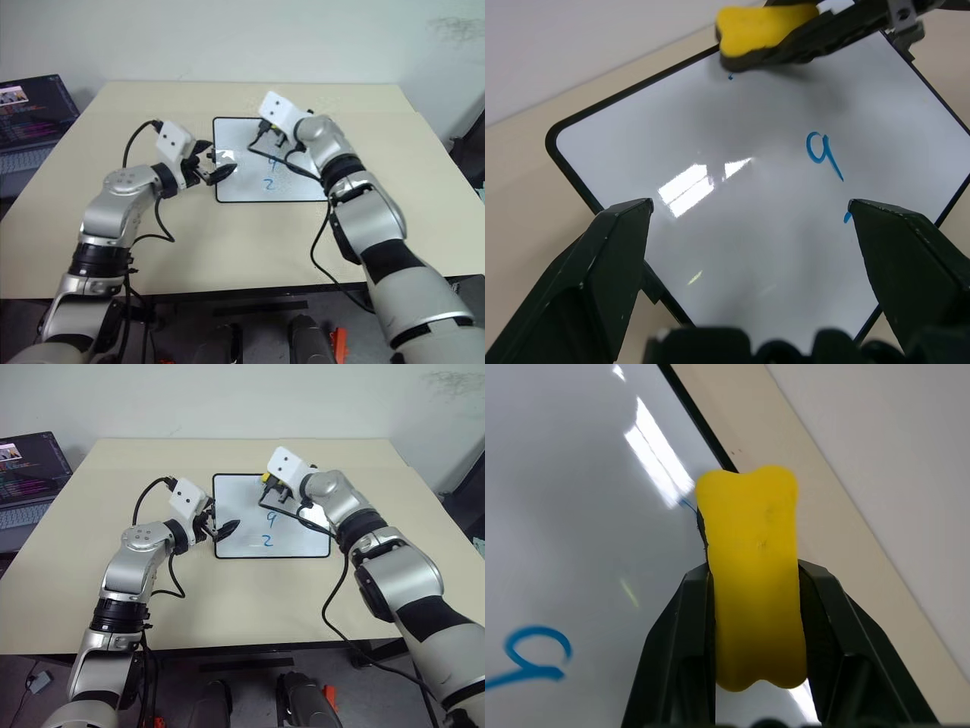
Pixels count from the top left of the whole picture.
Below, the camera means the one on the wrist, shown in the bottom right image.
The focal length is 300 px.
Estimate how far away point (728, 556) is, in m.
0.09
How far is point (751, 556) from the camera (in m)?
0.09
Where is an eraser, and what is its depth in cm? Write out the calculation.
Location: (750, 516)
Endpoints: (744, 473), (762, 679)
Size in the image = sqrt((762 - 744)^2 + (679 - 473)^2) = 207 px
Actual size: about 6.1 cm
Depth = focal length * actual size / size in the image = 300 * 6.1 / 207 = 8.8 cm
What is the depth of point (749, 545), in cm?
8.9
